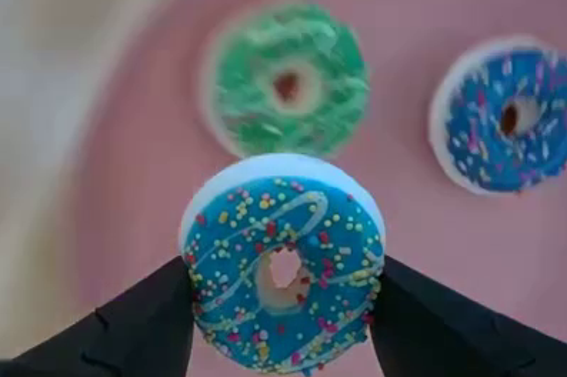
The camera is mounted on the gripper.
### If you spun the picture half a turn, which of the small blue sprinkled donut at (282, 204) or the green donut at (284, 93) would sit higher in the frame?
The small blue sprinkled donut

### If the gripper always grabs whichever remaining object is closest to the camera, would it grab the green donut at (284, 93) earlier than the small blue sprinkled donut at (282, 204)?
No

### If the items were listed from top to bottom as they appear in the image, would the small blue sprinkled donut at (282, 204) come after the green donut at (284, 93)?
Yes

